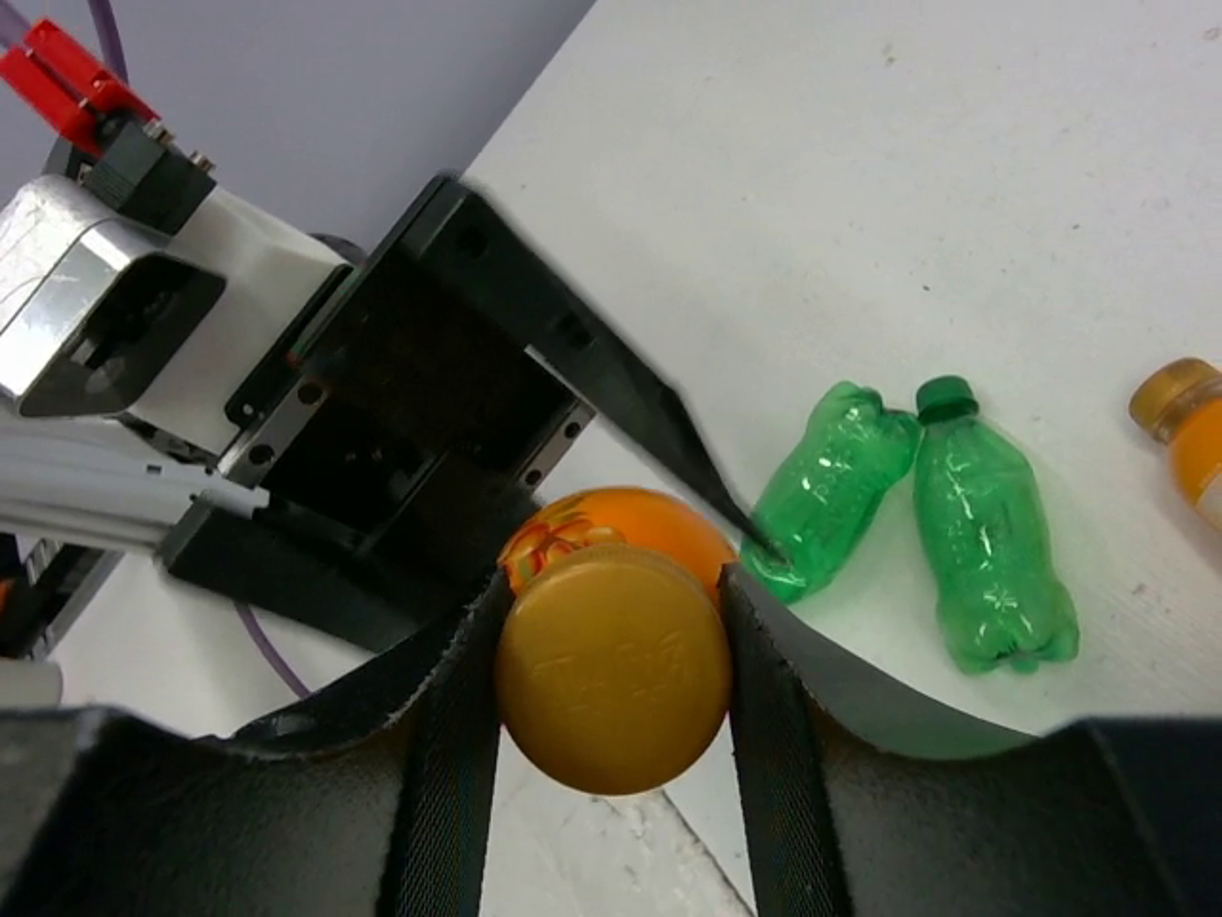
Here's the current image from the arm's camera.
Prompt: If a spotlight sweeping sideways lit the green bottle at x=1007, y=612 first and then the cap at x=613, y=654, which way was it moving, left or right?
A) left
B) right
Response: A

Prompt: Would panning the wrist camera slightly left bring the green bottle at x=1007, y=612 nearer the image centre?
A) no
B) yes
Response: A

